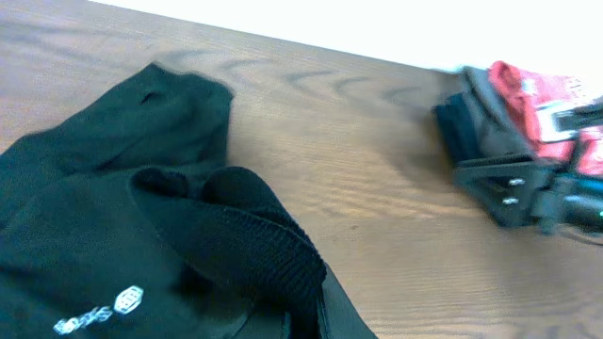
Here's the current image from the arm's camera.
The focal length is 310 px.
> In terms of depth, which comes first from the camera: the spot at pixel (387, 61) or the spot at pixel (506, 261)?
the spot at pixel (506, 261)
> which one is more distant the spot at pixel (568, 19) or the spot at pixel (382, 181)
the spot at pixel (568, 19)
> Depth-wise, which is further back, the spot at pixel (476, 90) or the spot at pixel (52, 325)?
the spot at pixel (476, 90)
